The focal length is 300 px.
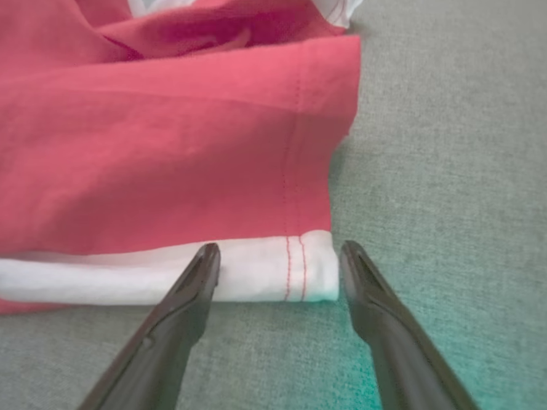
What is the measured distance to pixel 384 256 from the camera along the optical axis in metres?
0.113

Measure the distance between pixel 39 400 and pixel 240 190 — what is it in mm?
108

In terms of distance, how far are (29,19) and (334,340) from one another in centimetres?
18.9

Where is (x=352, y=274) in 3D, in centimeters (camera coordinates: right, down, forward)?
(2.4, 2.1, 8.9)

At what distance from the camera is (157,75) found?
108 millimetres

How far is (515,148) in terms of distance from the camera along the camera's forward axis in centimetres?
13.3

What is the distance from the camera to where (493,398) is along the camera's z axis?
0.087 meters

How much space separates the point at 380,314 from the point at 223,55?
0.097 metres

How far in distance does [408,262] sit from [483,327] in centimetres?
3.2

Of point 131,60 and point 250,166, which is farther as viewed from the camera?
point 131,60

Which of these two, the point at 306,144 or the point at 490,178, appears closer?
the point at 306,144

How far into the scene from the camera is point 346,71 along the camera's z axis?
0.312ft

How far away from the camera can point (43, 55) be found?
13.8 cm

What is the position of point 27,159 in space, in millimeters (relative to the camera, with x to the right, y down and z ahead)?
(-92, -17, 113)

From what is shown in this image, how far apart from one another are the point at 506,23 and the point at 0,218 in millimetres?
292

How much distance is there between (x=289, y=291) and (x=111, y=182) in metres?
0.073

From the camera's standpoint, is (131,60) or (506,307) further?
(131,60)

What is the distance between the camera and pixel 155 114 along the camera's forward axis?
10.5 cm

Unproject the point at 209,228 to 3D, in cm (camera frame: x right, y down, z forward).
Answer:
(-2.5, 1.0, 12.0)

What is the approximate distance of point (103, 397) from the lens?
54mm

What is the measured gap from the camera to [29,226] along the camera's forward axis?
0.361 ft
